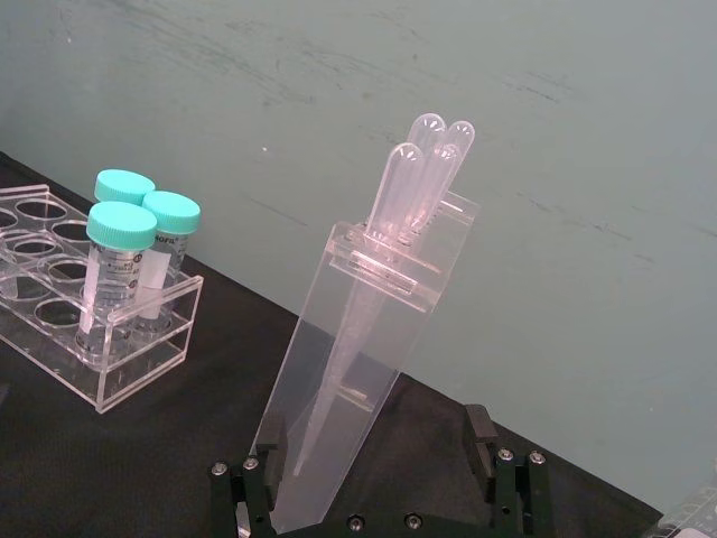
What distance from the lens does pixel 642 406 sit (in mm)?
618

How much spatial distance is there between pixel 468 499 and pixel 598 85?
474 millimetres

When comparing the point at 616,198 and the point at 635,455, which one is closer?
the point at 616,198

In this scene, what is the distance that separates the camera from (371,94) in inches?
23.73

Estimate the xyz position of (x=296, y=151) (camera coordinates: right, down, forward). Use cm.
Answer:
(-9.2, -17.9, 66.9)

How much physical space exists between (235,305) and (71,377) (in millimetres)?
157

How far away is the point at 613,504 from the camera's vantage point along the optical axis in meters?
0.360

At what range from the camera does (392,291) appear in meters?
0.162

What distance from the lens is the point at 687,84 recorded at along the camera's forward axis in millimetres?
487

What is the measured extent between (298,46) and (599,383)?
64.2 centimetres

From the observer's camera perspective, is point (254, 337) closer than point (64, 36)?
Yes

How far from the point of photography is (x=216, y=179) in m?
0.731

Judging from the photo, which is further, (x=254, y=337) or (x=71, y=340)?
(x=254, y=337)

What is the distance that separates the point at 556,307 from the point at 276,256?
441 mm

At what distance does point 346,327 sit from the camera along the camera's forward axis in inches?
6.78

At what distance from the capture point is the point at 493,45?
532 mm

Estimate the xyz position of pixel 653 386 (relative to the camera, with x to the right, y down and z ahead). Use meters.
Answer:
(0.409, 0.160, 0.603)

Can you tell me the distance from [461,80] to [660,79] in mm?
221

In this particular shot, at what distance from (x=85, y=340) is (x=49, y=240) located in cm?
9.6

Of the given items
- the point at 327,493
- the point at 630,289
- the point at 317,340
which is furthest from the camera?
the point at 630,289

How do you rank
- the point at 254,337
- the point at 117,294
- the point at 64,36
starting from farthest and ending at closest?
the point at 64,36
the point at 254,337
the point at 117,294

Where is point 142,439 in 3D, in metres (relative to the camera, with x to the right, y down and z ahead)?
(-0.129, 0.103, 0.265)

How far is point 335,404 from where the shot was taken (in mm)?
187
